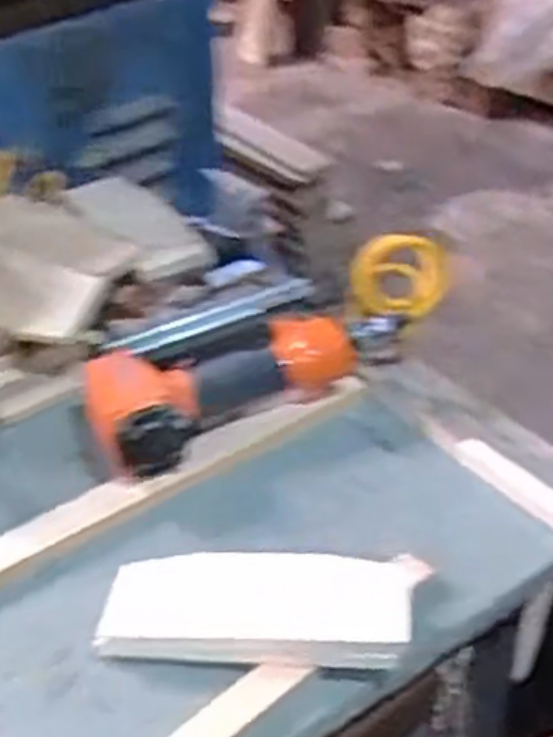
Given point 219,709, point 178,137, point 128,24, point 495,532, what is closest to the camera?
point 219,709

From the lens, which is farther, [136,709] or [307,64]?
[307,64]

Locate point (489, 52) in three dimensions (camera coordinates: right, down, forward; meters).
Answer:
(0.415, -0.617, 1.999)

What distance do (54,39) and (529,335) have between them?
97.6 centimetres

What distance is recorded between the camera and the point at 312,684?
1.890 feet

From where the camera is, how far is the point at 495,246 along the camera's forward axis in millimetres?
1869

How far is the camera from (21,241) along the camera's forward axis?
86.1cm

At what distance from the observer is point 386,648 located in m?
0.572

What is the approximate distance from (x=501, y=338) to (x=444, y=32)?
90.2 centimetres

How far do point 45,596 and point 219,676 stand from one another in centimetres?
12.8

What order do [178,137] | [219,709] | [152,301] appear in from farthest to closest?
[178,137], [152,301], [219,709]

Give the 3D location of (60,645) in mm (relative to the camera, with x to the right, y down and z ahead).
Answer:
(-134, 173, 600)

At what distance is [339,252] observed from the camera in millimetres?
1629

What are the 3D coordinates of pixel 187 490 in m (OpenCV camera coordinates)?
(-0.064, 0.088, 0.700)

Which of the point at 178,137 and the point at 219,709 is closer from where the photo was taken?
the point at 219,709

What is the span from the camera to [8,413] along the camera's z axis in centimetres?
78.2

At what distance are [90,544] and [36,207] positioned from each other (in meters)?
0.387

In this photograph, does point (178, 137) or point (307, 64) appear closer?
point (178, 137)

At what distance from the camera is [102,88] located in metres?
1.031

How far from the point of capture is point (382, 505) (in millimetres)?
703

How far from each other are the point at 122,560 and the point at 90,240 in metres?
0.317

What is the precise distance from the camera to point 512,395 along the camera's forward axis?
5.035 ft

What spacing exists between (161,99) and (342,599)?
2.214 ft
